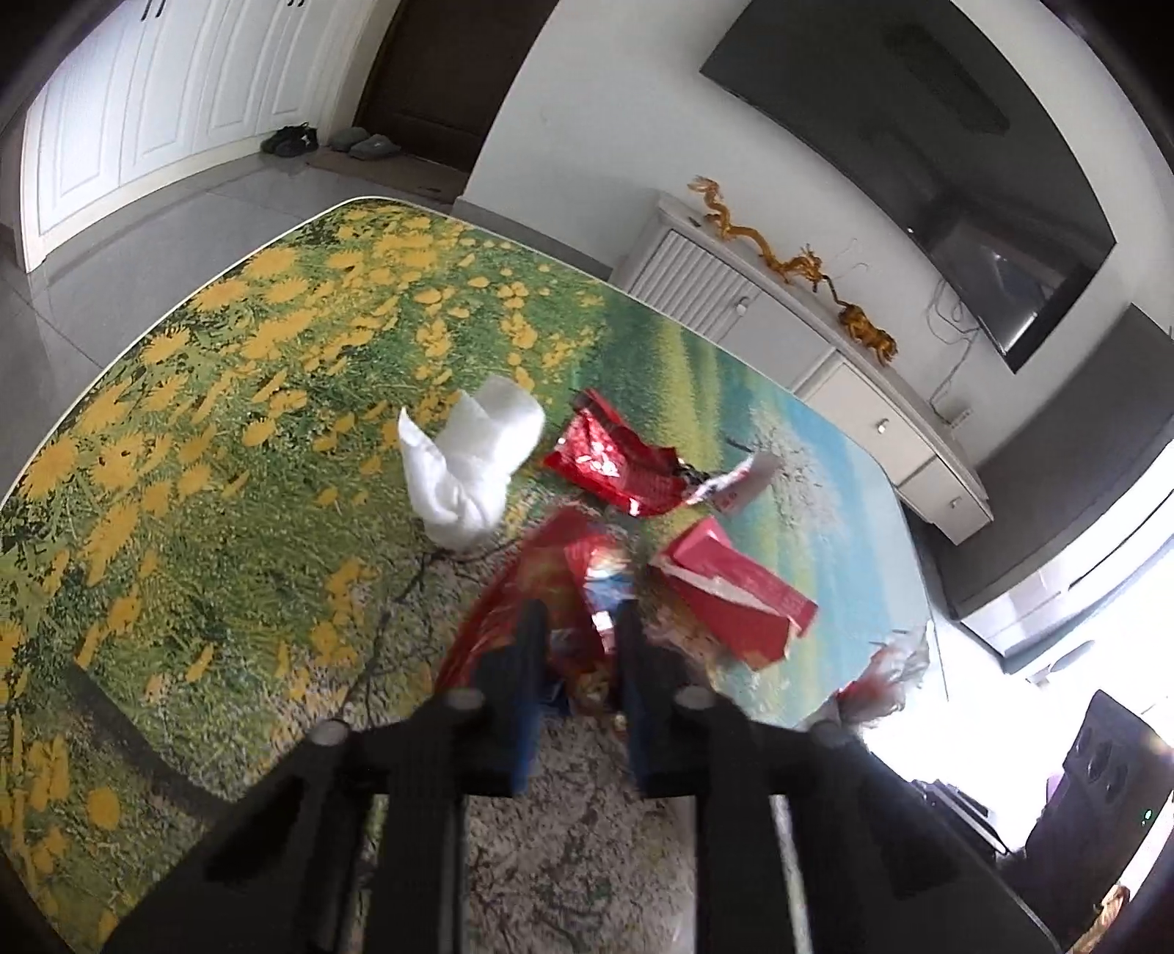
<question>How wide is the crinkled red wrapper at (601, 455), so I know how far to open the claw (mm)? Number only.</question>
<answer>34</answer>
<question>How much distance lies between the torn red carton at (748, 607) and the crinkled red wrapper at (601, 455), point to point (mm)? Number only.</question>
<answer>89</answer>
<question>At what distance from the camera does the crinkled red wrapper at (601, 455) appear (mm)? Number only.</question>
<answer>195</answer>
